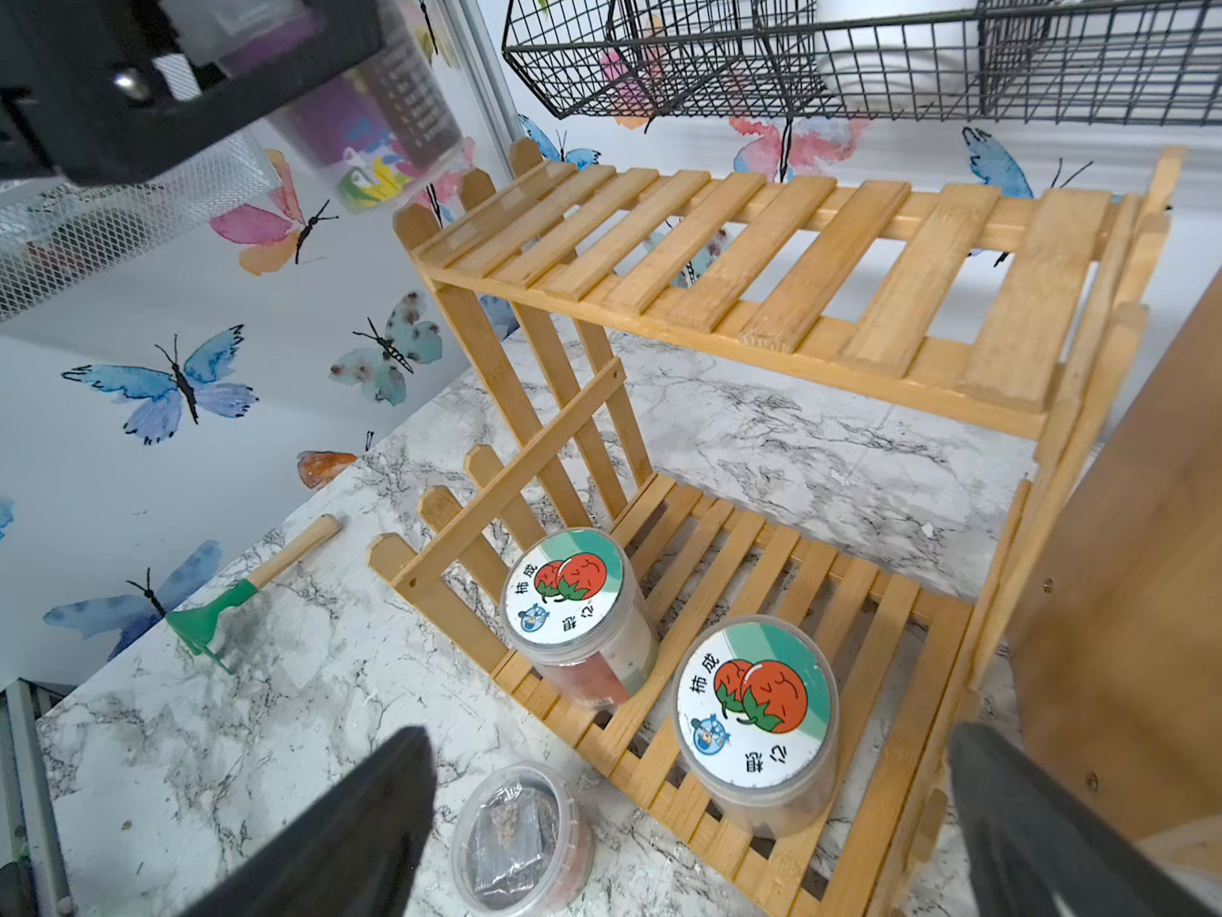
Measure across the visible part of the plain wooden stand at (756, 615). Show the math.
Actual size ≈ 33.4 cm
Edges: (736, 883), (789, 183)
Size in the image = sqrt((789 - 736)^2 + (883 - 183)^2) = 702 px
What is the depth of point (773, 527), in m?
0.436
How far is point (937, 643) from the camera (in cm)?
35.0
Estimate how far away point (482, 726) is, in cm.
39.7
